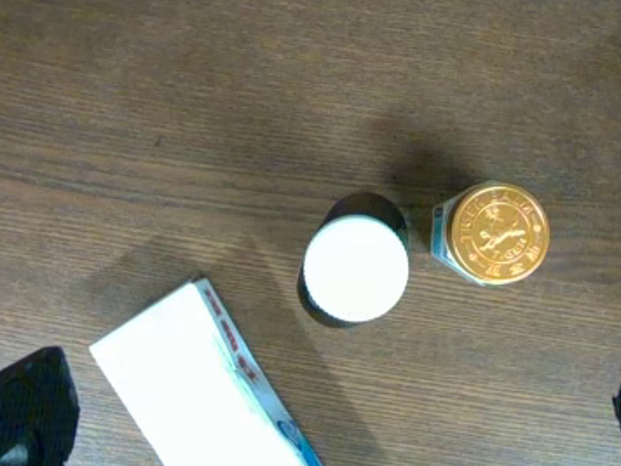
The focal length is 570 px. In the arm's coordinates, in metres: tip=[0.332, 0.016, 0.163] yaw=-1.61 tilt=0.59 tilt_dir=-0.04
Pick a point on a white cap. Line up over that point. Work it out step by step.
White cap: pixel (356, 255)
Spot straight below the gripper: (348, 324)
Error right in the image ≈ 0.002 m
Error up in the image ≈ 0.020 m
Image right, in the arm's axes = (cos(yaw), sin(yaw)) = (cos(-1.61), sin(-1.61)) = (-0.039, -0.999)
Image up, in the arm's axes = (-sin(yaw), cos(yaw)) = (0.999, -0.039)
Move = error right × image right + error up × image up = 0.002 × (-0.039, -0.999) + 0.020 × (0.999, -0.039) = (0.020, -0.003) m
Goal = tip + move = (0.332, 0.016) + (0.020, -0.003) = (0.352, 0.013) m
Distance to move = √(0.020² + (-0.003)²) = 0.02022 m
Lined up already (within 0.02 m)? 0.02022 ≥ 0.02, so no
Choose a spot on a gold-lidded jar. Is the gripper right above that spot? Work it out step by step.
Gold-lidded jar: pixel (492, 233)
Spot straight below the gripper: (348, 324)
Error right in the image ≈ 0.055 m
Error up in the image ≈ 0.029 m
Image right, in the arm's axes = (cos(yaw), sin(yaw)) = (cos(-1.61), sin(-1.61)) = (-0.039, -0.999)
Image up, in the arm's axes = (-sin(yaw), cos(yaw)) = (0.999, -0.039)
Move = error right × image right + error up × image up = 0.055 × (-0.039, -0.999) + 0.029 × (0.999, -0.039) = (0.027, -0.056) m
Goal = tip + move = (0.332, 0.016) + (0.027, -0.056) = (0.359, -0.040) m
Distance to move = √(0.027² + (-0.056)²) = 0.062 m
Lined up (within 0.02 m)? 0.062 ≥ 0.02, so no
